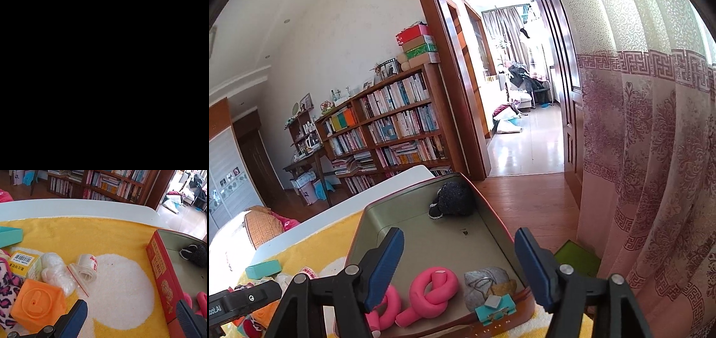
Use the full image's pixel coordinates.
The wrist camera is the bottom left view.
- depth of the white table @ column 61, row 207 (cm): 43
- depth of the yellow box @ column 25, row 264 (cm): 17
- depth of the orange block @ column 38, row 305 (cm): 14
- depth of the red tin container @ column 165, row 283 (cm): 22
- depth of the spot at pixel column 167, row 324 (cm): 19
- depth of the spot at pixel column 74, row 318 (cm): 9
